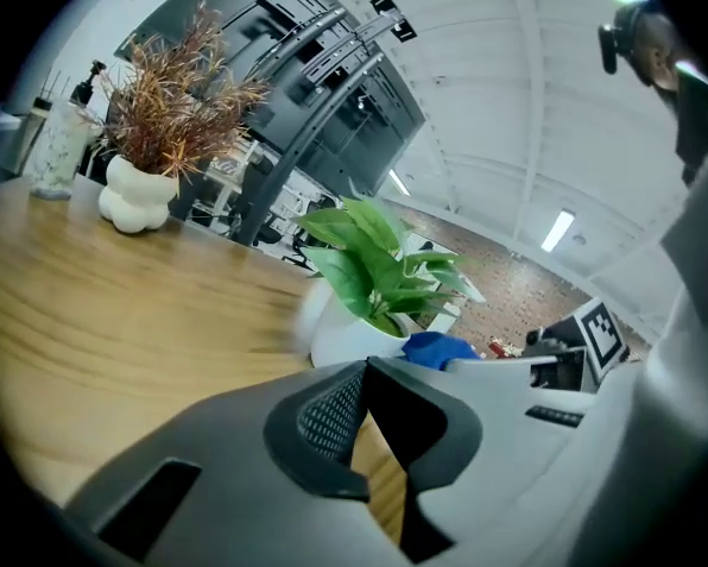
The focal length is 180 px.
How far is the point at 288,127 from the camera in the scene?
0.43 meters

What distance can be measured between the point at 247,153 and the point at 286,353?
284.2 centimetres

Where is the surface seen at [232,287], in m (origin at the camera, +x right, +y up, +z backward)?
(-0.165, -0.006, -0.220)

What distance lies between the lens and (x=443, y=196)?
3.41 meters

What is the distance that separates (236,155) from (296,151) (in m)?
2.27

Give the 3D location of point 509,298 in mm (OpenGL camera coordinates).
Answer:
(2915, -328, -2716)

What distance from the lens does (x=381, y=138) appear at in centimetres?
65.2

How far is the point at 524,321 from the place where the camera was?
246.5cm

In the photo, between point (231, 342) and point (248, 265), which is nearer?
point (231, 342)

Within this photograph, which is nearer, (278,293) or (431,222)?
(278,293)

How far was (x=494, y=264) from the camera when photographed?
2992 millimetres

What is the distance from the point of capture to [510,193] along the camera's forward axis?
6.828 feet

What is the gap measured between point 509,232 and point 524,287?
1209 millimetres

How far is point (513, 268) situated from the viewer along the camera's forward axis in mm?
2763

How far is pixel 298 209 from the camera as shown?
9.651ft

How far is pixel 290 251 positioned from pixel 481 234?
3823 millimetres

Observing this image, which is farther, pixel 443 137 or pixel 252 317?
pixel 443 137
